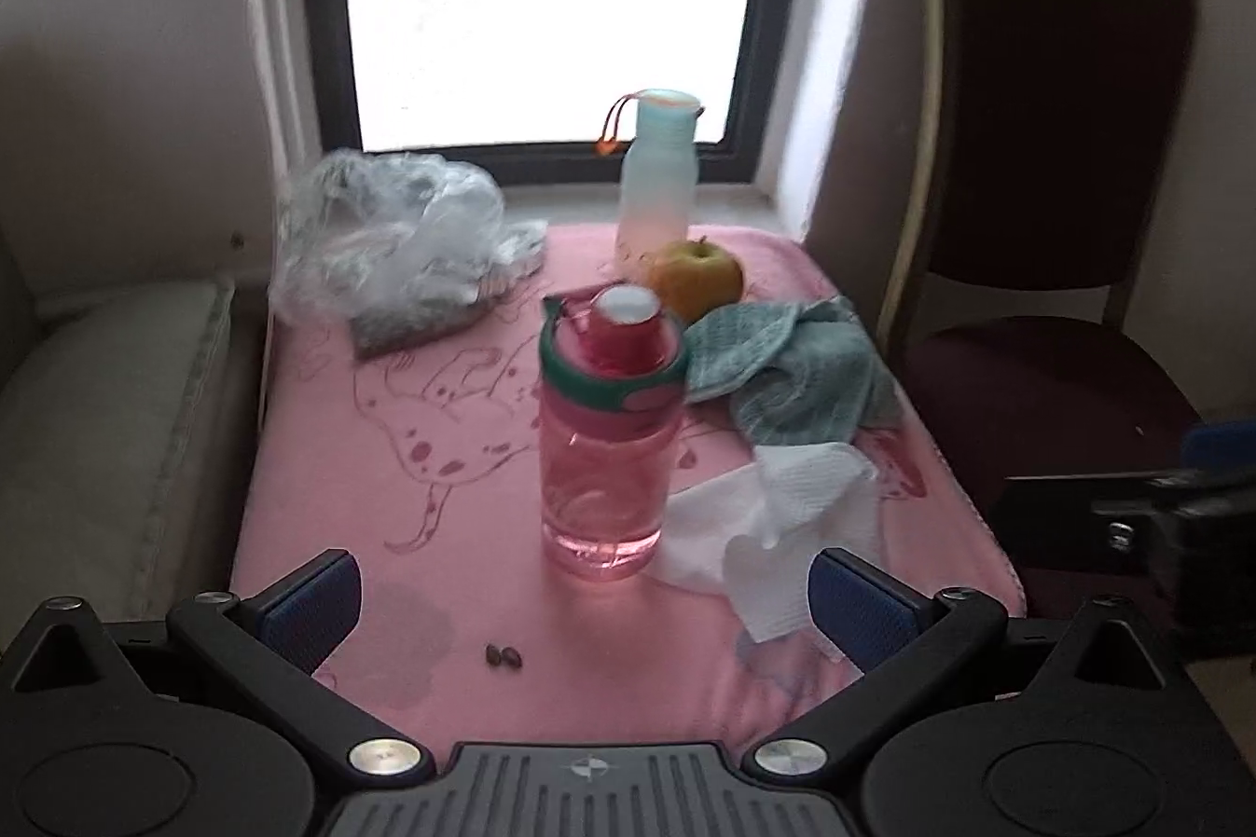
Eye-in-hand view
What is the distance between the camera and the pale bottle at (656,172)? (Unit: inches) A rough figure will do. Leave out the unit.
22
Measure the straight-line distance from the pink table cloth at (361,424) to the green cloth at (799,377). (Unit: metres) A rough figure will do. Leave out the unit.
0.31
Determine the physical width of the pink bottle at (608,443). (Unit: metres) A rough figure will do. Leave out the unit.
0.07
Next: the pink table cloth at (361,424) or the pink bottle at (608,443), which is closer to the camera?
pink bottle
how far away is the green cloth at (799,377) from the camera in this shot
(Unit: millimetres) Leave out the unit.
463
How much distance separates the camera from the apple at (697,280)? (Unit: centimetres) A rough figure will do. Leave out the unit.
53
